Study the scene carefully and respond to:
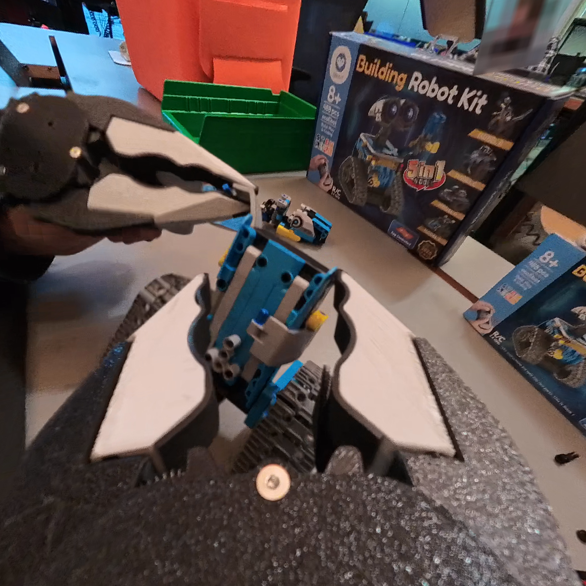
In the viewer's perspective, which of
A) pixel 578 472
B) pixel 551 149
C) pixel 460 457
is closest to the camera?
pixel 460 457

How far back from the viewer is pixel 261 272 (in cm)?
13.7

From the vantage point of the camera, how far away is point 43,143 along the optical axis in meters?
0.17

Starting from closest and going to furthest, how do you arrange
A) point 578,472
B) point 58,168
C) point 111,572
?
point 111,572
point 58,168
point 578,472

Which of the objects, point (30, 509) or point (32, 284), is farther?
point (32, 284)

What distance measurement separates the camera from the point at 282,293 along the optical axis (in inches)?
5.32

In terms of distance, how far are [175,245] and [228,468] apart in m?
0.27

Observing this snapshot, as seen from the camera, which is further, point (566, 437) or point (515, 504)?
point (566, 437)

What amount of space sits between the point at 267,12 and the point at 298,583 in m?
0.83

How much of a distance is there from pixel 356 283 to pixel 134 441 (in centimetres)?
9.6

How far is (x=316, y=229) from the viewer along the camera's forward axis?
0.42 metres

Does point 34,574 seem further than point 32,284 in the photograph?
No

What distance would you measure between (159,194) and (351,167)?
409 millimetres

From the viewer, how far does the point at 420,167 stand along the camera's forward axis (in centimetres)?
41.3

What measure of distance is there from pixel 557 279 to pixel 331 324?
232 mm

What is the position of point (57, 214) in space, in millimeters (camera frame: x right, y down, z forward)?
(-143, -47, 164)

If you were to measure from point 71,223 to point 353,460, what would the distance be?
19.8 centimetres

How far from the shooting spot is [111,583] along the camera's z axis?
0.122 ft

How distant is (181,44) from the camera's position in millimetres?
560

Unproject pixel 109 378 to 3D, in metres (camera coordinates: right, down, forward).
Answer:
(-0.050, 0.023, 0.073)

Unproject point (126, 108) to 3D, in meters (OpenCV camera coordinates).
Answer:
(-0.109, -0.120, 0.181)

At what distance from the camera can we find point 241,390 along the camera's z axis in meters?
0.15

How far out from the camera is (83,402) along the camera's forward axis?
0.218ft
